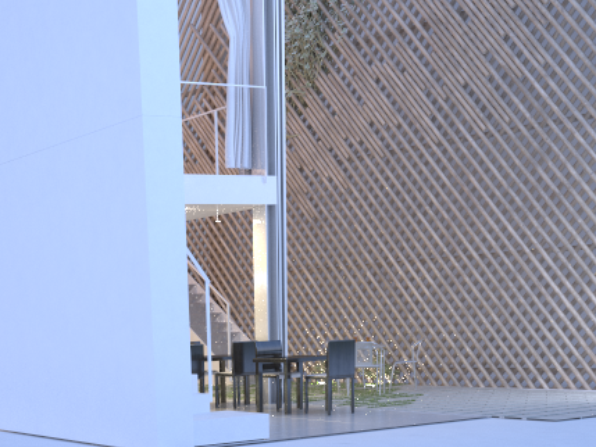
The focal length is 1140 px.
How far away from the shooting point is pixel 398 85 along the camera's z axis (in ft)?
31.7

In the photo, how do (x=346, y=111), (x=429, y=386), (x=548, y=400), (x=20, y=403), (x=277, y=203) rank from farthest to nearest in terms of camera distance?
(x=346, y=111), (x=429, y=386), (x=277, y=203), (x=548, y=400), (x=20, y=403)

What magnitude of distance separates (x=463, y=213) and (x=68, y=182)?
18.1ft

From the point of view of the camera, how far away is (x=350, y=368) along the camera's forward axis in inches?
274

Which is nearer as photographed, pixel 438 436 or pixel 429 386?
pixel 438 436

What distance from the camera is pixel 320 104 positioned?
33.6 feet

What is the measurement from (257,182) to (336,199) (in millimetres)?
2197

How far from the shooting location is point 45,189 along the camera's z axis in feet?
20.1

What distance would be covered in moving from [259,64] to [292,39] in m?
2.52

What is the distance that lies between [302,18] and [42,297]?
15.8 feet

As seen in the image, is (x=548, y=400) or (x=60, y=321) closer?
(x=60, y=321)

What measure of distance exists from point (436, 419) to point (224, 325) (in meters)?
4.76

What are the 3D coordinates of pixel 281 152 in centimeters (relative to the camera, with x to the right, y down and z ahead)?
(-11, -41, 809)

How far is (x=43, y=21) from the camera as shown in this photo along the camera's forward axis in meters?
6.08

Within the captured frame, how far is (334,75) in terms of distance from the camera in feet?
33.3

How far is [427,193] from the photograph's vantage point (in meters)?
9.38

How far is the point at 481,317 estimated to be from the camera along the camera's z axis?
29.3 feet

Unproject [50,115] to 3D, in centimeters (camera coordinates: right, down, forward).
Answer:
(-118, -49, 605)

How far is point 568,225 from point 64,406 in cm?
392

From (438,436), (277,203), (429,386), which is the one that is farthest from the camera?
(429,386)

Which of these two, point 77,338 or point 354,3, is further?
point 354,3

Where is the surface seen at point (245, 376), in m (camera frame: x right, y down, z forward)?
(-0.33, 0.94, 7.96)

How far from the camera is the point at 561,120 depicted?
8.58 m
